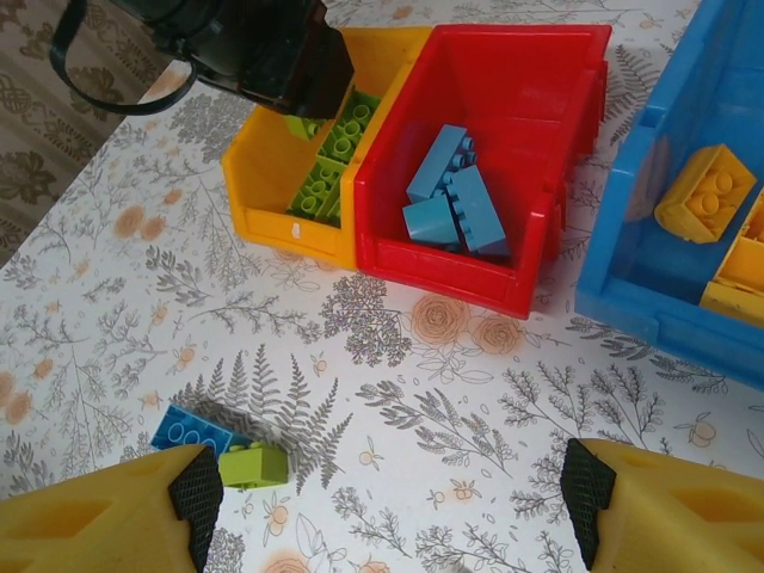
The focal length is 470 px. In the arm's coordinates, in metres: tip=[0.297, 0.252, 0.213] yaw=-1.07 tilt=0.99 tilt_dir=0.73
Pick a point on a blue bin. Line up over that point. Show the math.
Blue bin: at (651, 239)
Spot straight below the gripper: (509, 515)
Gap right in the image ≈ 0.110 m
Gap up in the image ≈ 0.149 m
Image right, in the arm's axes = (cos(yaw), sin(yaw)) = (cos(-1.07), sin(-1.07)) = (0.480, -0.877)
Image up, in the arm's axes = (-sin(yaw), cos(yaw)) = (0.877, 0.480)
Move = gap right · image right + gap up · image up = 0.110 · (0.480, -0.877) + 0.149 · (0.877, 0.480) = (0.183, -0.025) m
Goal = tip + move = (0.297, 0.252) + (0.183, -0.025) = (0.480, 0.227) m
Length of the move = √(0.183² + (-0.025)²) = 0.185 m
Lined up before moving (within 0.02 m)? 0.185 ≥ 0.02, so no
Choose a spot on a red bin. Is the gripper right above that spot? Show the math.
Red bin: at (501, 84)
Spot straight below the gripper: (509, 515)
Gap right in the image ≈ 0.041 m
Gap up in the image ≈ 0.284 m
Image right, in the arm's axes = (cos(yaw), sin(yaw)) = (cos(-1.07), sin(-1.07)) = (0.480, -0.877)
Image up, in the arm's axes = (-sin(yaw), cos(yaw)) = (0.877, 0.480)
Move = gap right · image right + gap up · image up = 0.041 · (0.480, -0.877) + 0.284 · (0.877, 0.480) = (0.269, 0.100) m
Goal = tip + move = (0.297, 0.252) + (0.269, 0.100) = (0.566, 0.352) m
Length of the move = √(0.269² + 0.100²) = 0.287 m
Lined up (within 0.02 m)? 0.287 ≥ 0.02, so no
